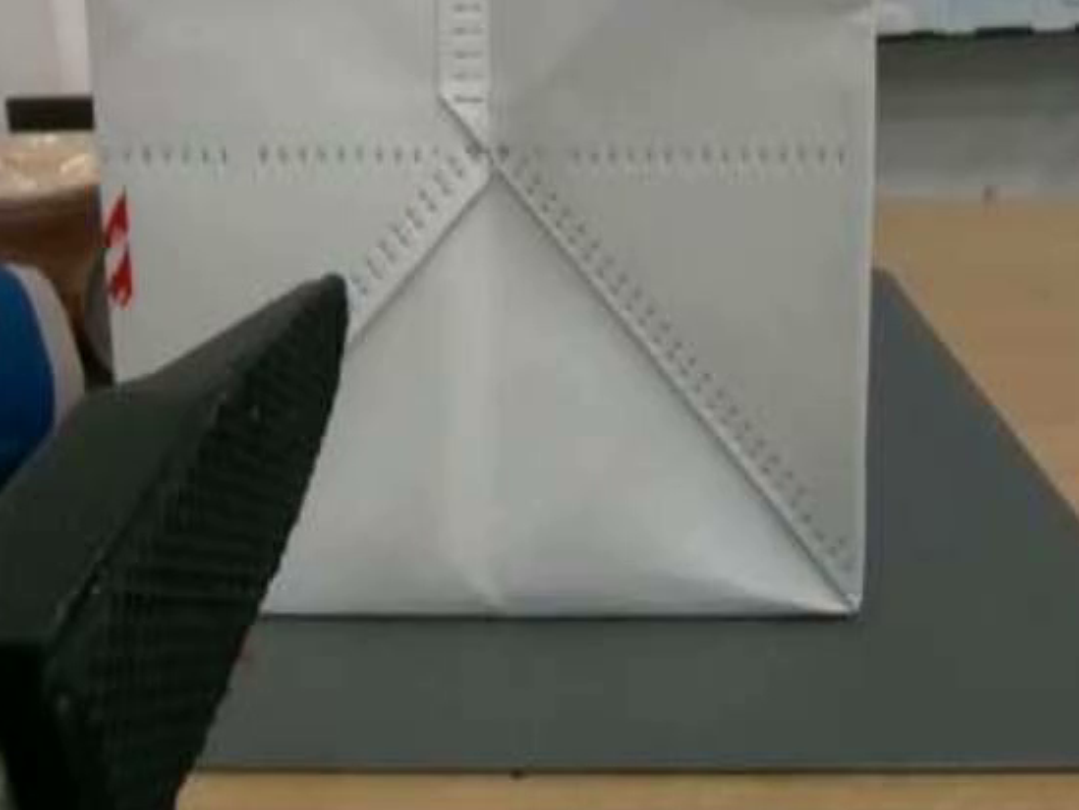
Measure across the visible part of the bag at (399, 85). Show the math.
True size ~ 19.2 cm
Edges: (95, 85), (871, 85)
Apparent size = 871 - 95 = 776 px
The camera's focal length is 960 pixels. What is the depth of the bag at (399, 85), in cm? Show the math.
Depth = focal length * true size / apparent size = 960 * 19.2 / 776 = 23.8 cm
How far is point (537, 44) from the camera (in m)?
0.238
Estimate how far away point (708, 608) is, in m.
0.250
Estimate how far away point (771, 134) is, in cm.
23.4
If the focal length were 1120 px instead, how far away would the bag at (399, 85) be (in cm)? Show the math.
Depth = focal length * true size / apparent size = 1120 * 19.2 / 776 = 27.7 cm
